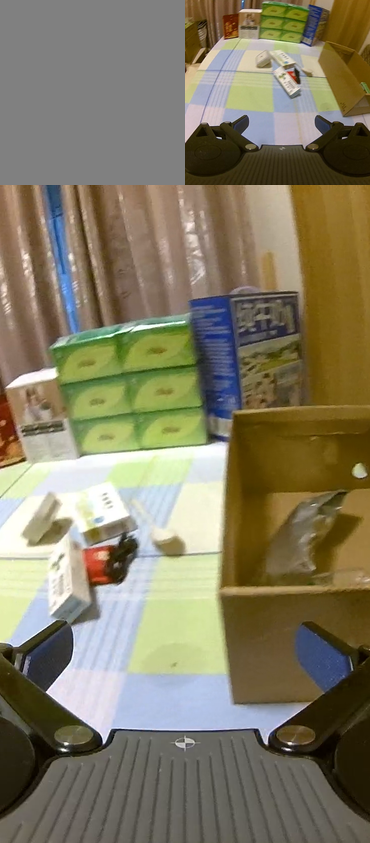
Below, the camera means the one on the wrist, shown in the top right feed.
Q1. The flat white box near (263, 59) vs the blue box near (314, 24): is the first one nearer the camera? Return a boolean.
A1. true

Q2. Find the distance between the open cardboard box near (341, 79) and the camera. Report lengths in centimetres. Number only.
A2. 33.6

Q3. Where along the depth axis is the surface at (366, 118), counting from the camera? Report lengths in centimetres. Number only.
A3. 32.2

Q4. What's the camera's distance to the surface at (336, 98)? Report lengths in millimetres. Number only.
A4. 368

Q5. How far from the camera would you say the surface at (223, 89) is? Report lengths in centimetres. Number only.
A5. 33.6

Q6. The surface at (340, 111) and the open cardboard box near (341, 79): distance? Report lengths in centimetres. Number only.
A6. 11.6

